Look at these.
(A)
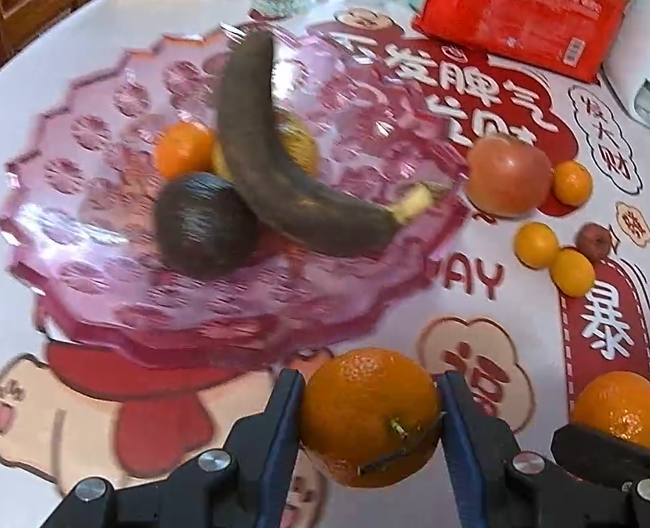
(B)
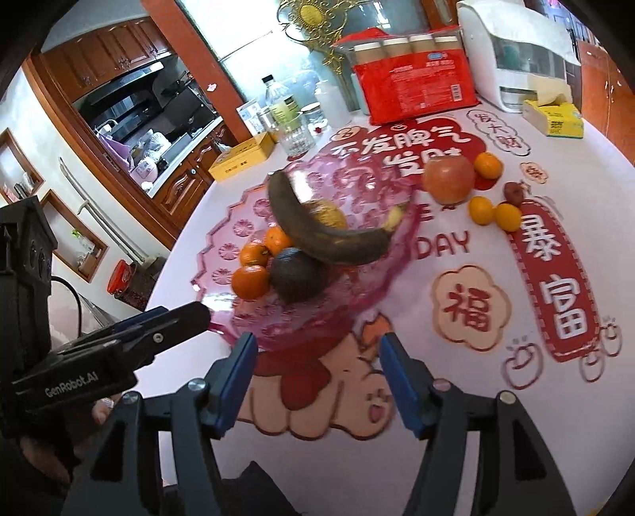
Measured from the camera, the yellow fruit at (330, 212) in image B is 260 mm away.
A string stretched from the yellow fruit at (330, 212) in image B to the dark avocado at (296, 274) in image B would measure 79 mm.
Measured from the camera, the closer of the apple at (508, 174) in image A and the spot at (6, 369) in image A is the spot at (6, 369) in image A.
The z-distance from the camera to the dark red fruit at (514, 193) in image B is 214 mm.
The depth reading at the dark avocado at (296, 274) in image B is 235 mm.
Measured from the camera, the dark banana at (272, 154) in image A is 208 mm away.
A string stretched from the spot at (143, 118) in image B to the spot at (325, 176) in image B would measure 2293 mm.
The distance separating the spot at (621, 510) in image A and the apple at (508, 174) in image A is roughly 259 mm.
